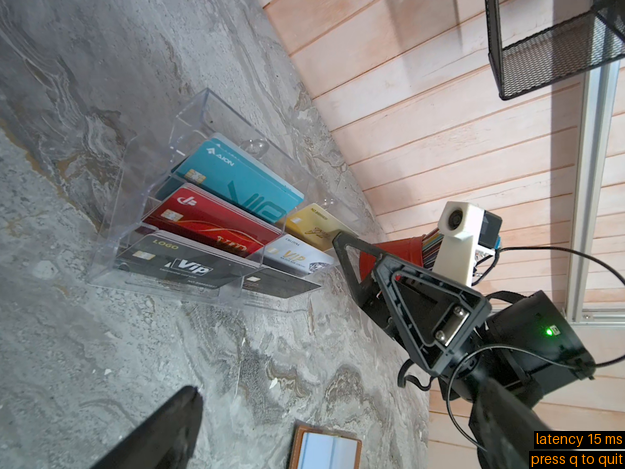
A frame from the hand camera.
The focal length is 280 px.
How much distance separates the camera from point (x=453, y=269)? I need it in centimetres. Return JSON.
{"answer_cm": 25.6}
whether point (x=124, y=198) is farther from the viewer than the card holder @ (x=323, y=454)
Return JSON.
{"answer": false}
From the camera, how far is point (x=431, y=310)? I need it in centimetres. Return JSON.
{"answer_cm": 20.5}
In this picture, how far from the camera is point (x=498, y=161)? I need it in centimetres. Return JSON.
{"answer_cm": 49.4}
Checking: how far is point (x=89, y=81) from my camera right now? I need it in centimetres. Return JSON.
{"answer_cm": 21.5}
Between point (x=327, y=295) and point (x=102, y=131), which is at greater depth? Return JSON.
{"answer": "point (x=327, y=295)"}
